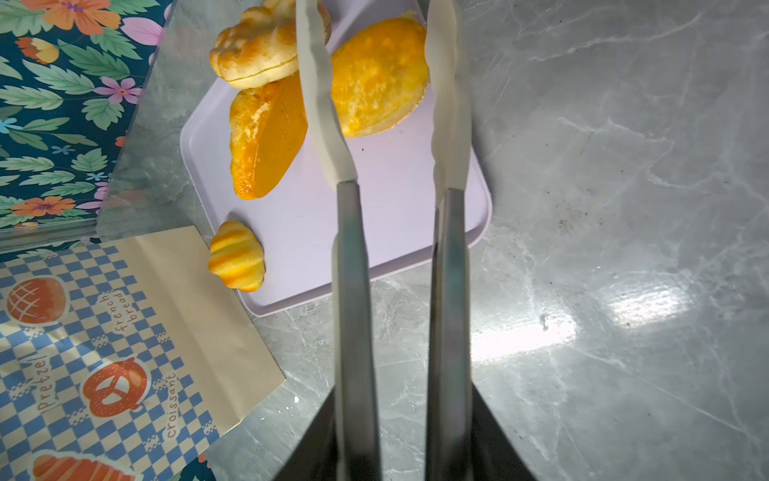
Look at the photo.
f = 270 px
If a plan requires the oval golden bun to be left of the gripper in the camera view, is that requirement met?
Answer:
Yes
After turning this image 90 degrees to the left, is the oval golden bun in the bottom or top half?
Answer:
Bottom
